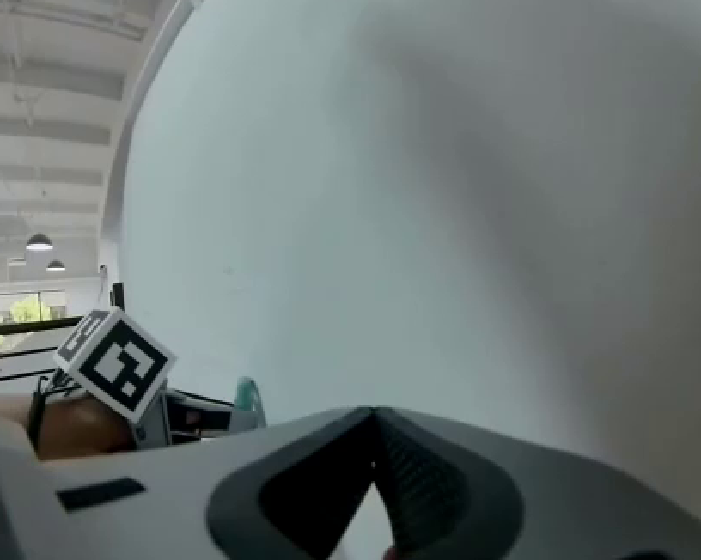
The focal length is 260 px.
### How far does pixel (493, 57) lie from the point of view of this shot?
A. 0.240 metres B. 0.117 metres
B. 0.117 metres

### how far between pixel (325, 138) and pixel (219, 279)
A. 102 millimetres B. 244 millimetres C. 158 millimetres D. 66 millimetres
B. 244 millimetres

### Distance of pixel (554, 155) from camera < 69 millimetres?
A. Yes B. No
B. No

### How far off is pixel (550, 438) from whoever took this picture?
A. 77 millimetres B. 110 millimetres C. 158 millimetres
B. 110 millimetres

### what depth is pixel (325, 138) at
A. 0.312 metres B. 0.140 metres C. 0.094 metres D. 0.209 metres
D. 0.209 metres

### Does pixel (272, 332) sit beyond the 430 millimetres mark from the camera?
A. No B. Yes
A. No

